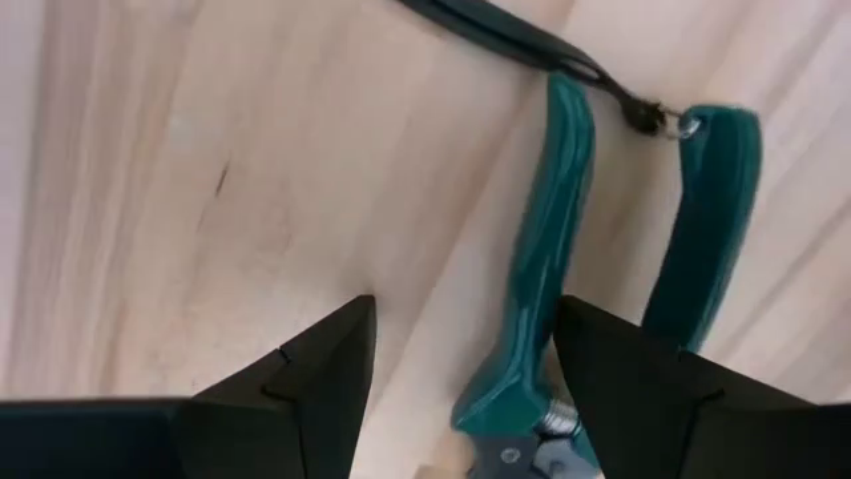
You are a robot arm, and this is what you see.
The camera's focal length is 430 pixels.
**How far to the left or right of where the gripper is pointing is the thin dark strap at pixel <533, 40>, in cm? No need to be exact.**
right 1 cm

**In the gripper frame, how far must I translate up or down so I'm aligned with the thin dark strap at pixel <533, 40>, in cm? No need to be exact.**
up 6 cm

